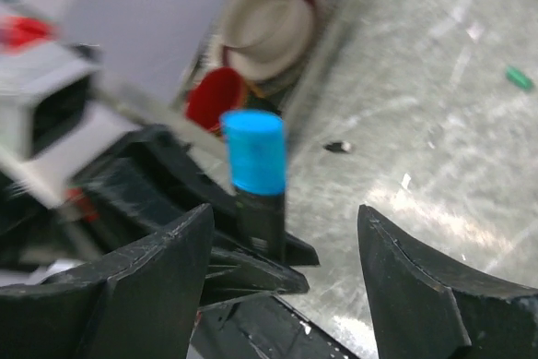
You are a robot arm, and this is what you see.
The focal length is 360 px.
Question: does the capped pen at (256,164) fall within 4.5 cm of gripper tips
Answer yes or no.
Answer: yes

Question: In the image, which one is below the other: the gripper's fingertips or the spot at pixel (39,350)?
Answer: the spot at pixel (39,350)

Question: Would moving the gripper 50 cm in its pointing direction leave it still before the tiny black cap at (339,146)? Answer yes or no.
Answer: no

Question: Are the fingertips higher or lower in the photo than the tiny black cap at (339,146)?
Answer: lower

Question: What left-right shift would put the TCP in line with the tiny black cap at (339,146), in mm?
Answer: right: 63

